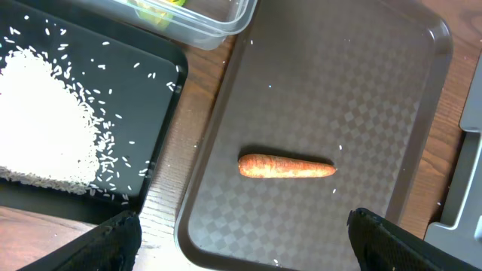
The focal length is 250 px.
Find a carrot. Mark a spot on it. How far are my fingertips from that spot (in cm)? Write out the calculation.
Where the fingertips would meet: at (240, 222), depth ≈ 9.5 cm
Carrot: at (260, 165), depth ≈ 28.2 cm
Forward = object depth - fingertip depth = 28.2 - 9.5 = 18.7 cm
Right of the fingertips ≈ 2.1 cm
Down from the fingertips ≈ 0.1 cm
Straight-line distance = sqrt(forward^2 + right^2 + down^2) = sqrt(18.7^2 + 2.1^2 + 0.1^2) = 18.8 cm
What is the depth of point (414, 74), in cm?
35.4
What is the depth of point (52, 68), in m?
0.24
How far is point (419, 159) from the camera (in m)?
0.36
